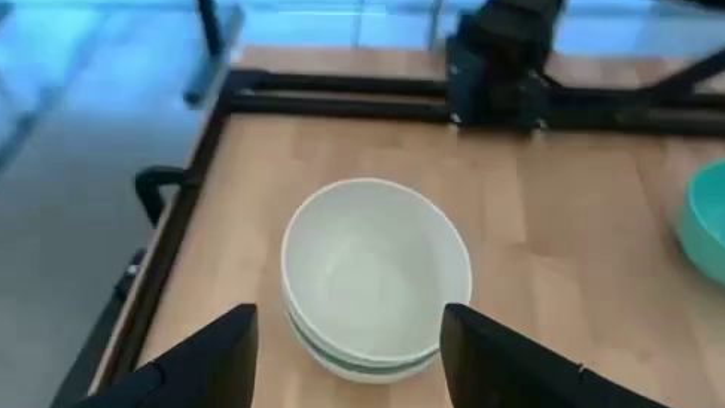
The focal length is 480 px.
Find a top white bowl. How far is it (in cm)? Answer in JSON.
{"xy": [377, 262], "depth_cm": 42.5}
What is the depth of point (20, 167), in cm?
199.1
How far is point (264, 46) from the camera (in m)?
0.774
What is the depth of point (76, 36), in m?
2.592
